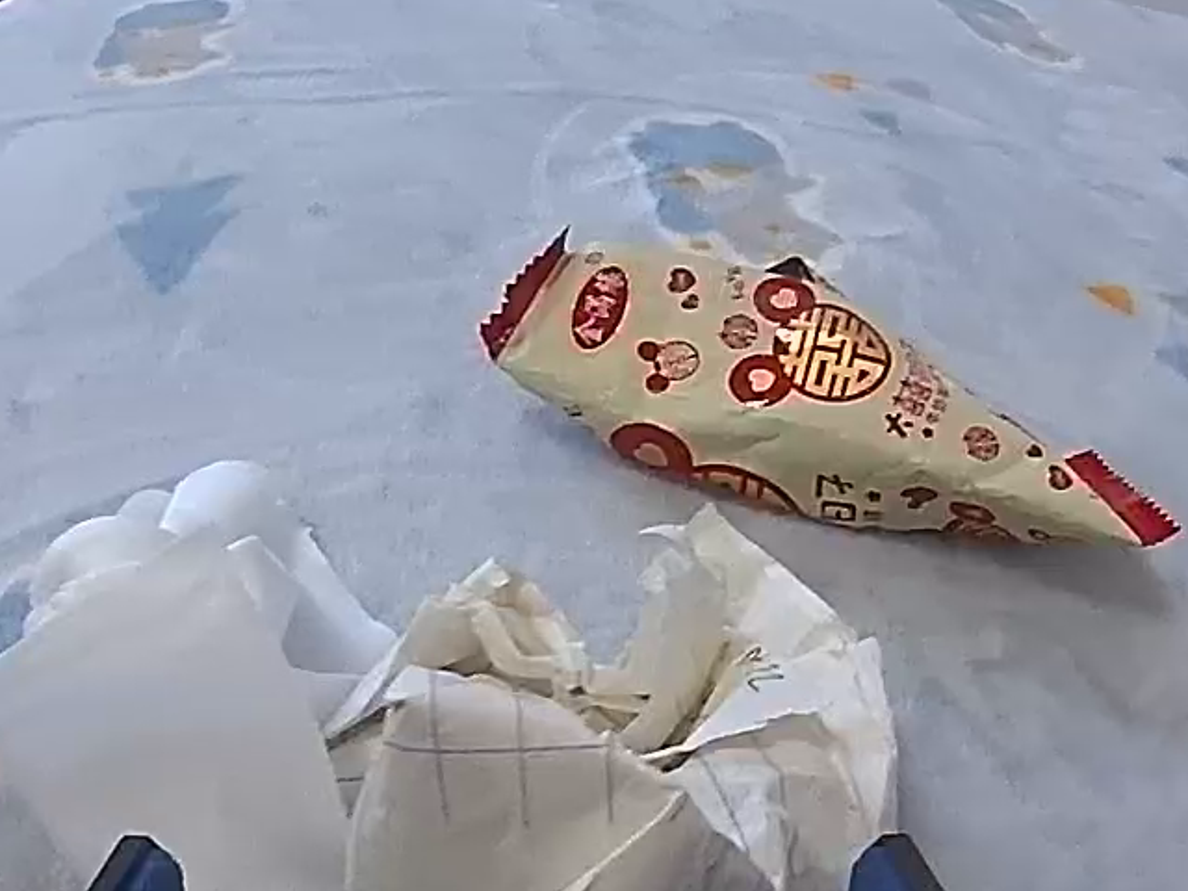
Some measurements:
Query: Please work out how wide the cream-and-red snack wrapper at (828, 396) is. (Unit: cm) Number only.
Result: 3.9
Query: Ranking the cream-and-red snack wrapper at (828, 396) and the white tissue at (175, 698) by distance from the camera, which comes out farther?
Result: cream-and-red snack wrapper
Query: depth of the crumpled paper ball at (656, 795)
(Unit: cm) Number only.
Result: 10.7
